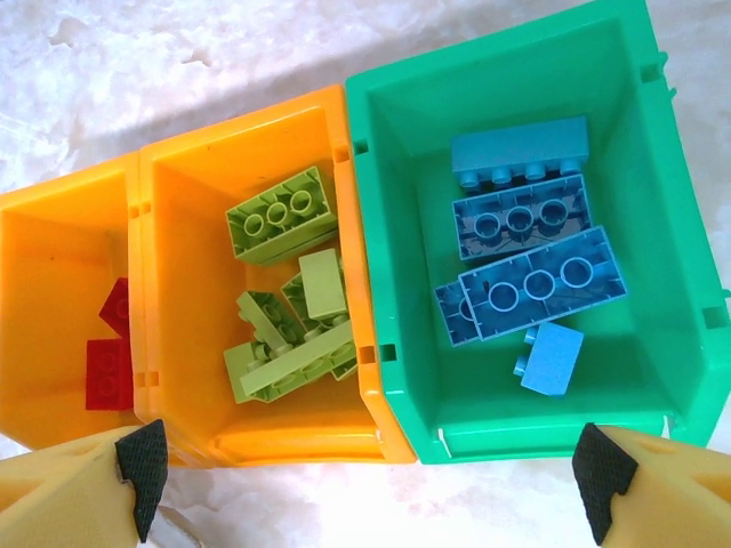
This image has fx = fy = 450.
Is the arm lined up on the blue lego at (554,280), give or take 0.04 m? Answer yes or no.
no
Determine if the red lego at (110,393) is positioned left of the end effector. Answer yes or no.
yes
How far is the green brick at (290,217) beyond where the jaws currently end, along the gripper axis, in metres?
0.179
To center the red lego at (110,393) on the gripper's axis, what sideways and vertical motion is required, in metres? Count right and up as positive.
[-0.174, -0.130]
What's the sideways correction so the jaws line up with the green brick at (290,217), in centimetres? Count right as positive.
-4.3
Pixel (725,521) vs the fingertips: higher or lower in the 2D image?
lower
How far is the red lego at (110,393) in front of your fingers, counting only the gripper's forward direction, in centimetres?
17.1
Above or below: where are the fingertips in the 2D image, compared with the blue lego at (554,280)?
below
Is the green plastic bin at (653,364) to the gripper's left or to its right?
right
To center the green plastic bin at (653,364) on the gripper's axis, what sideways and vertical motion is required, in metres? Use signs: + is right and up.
[0.128, -0.048]
